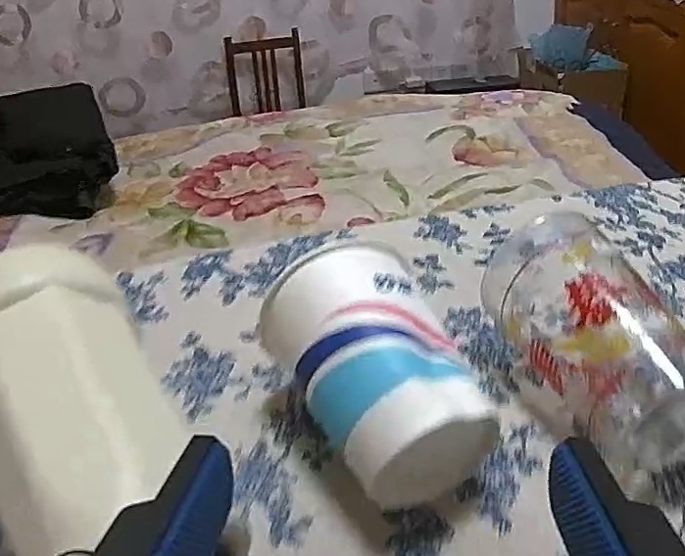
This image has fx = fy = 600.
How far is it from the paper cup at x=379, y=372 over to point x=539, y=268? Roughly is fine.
3 inches

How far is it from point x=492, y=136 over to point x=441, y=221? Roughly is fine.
33 inches

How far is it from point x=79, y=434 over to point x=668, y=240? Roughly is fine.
13 inches

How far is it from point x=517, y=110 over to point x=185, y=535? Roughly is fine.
51 inches

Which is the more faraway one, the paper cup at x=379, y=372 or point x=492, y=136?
Point x=492, y=136

